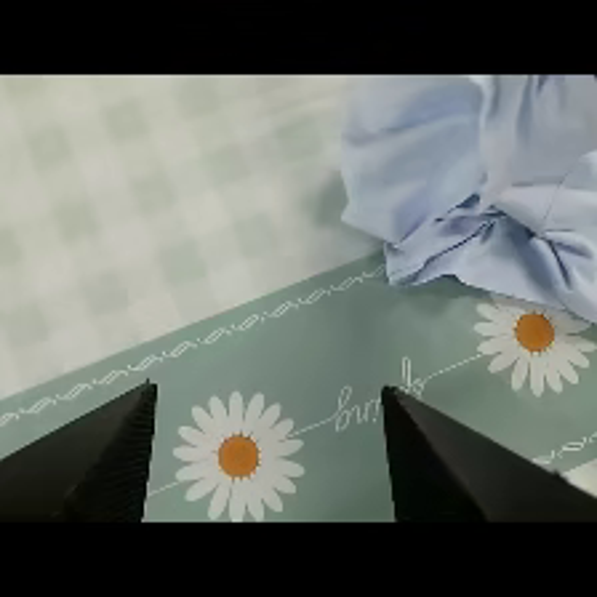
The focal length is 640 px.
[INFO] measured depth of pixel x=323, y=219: 0.630 m
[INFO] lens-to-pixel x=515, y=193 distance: 0.635 m
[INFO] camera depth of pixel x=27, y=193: 0.609 m
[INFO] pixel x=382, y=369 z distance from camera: 0.613 m
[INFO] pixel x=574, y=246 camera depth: 0.627 m
